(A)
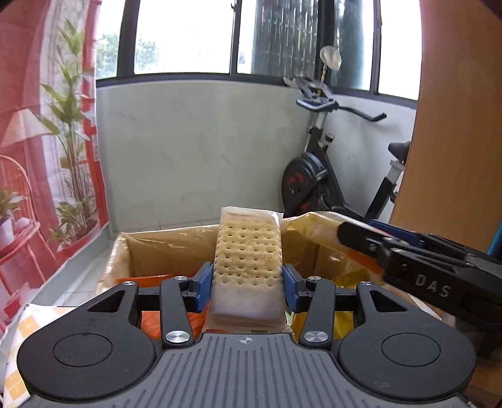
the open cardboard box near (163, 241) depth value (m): 0.25
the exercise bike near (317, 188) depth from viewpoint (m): 1.25
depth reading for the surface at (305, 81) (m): 1.15
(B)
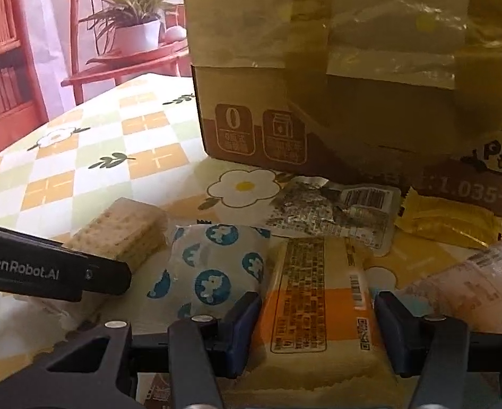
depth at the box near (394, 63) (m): 0.21
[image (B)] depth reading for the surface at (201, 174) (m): 0.33
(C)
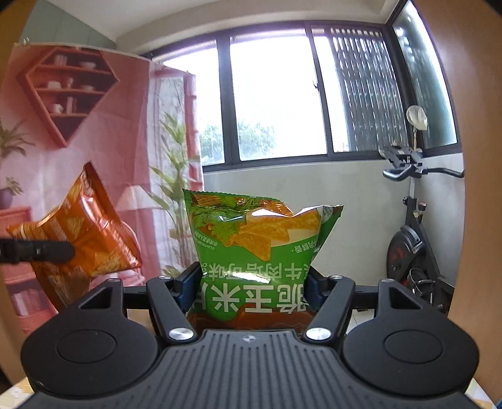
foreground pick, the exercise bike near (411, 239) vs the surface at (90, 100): surface at (90, 100)
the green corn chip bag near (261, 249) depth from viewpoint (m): 0.11
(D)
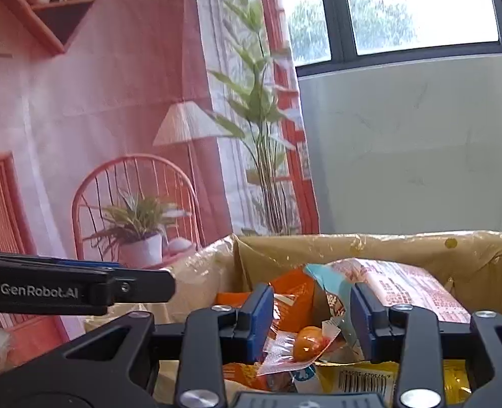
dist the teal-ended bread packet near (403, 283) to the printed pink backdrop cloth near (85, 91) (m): 1.01
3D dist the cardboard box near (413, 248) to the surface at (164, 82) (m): 0.99
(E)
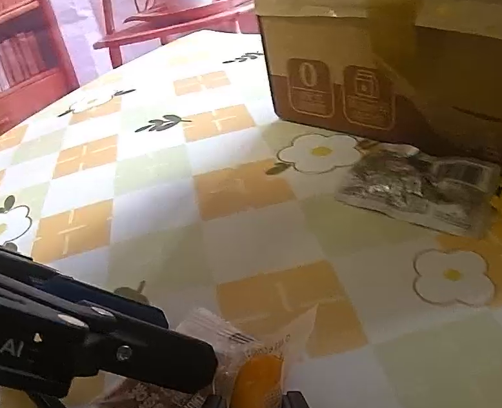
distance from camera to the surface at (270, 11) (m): 0.31
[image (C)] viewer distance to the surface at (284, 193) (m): 1.57
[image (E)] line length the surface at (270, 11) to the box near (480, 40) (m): 0.14
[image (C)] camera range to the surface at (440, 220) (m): 1.10
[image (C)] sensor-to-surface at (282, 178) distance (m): 1.58
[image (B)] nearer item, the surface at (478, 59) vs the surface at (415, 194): surface at (478, 59)
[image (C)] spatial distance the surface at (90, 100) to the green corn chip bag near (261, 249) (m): 1.20
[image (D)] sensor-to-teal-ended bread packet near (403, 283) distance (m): 0.23
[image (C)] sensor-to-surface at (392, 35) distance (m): 1.37
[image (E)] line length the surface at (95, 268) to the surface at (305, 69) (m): 0.19
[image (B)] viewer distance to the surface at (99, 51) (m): 0.99
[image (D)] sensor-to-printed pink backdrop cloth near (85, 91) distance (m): 0.97
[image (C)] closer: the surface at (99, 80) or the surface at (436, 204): surface at (99, 80)
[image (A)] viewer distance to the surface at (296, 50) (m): 1.42
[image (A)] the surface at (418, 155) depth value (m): 0.43
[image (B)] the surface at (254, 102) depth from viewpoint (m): 0.29
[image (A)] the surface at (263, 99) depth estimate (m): 1.38
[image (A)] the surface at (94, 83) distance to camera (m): 0.83
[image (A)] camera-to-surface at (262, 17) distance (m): 1.24
